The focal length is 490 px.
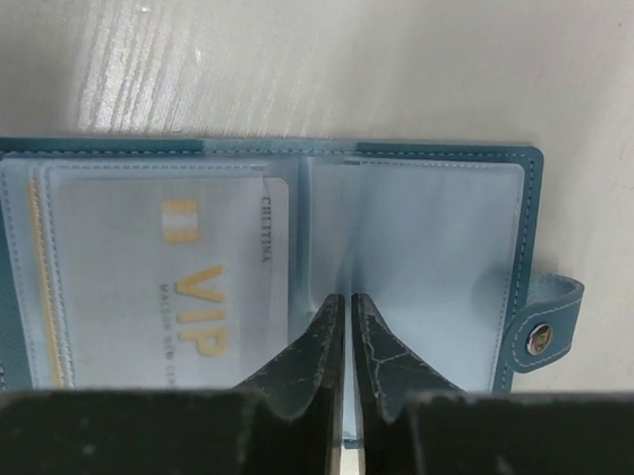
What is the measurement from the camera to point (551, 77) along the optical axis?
142 millimetres

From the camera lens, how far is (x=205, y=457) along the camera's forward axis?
32 millimetres

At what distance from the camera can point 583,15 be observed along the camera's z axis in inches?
5.41

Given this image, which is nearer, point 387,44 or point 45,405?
point 45,405

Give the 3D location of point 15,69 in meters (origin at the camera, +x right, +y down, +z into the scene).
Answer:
(-0.077, -0.043, 0.131)

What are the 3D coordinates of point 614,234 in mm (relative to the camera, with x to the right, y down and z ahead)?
(101, -1, 158)

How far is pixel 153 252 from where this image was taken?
13.4cm

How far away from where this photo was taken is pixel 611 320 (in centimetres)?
16.7

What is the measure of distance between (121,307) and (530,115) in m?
0.13

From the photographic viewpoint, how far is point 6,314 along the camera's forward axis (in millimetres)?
139

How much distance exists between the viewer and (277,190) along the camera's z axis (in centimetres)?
13.4

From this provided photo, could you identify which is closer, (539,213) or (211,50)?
(211,50)

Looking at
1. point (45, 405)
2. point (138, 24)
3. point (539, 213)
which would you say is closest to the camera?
point (45, 405)

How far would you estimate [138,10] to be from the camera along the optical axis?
0.423 ft

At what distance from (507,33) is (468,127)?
0.092 feet

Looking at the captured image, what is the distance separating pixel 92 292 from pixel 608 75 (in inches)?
6.40

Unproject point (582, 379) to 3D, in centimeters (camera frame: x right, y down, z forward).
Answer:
(9.9, 5.3, 17.4)

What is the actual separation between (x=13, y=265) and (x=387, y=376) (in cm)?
10.8

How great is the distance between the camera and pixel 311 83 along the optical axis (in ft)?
0.45

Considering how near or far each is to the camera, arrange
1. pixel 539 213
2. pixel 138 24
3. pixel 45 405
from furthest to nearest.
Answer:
1. pixel 539 213
2. pixel 138 24
3. pixel 45 405

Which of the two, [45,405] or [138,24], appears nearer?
[45,405]

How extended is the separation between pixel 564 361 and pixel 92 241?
0.16m

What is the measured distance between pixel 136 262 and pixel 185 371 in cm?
3.4
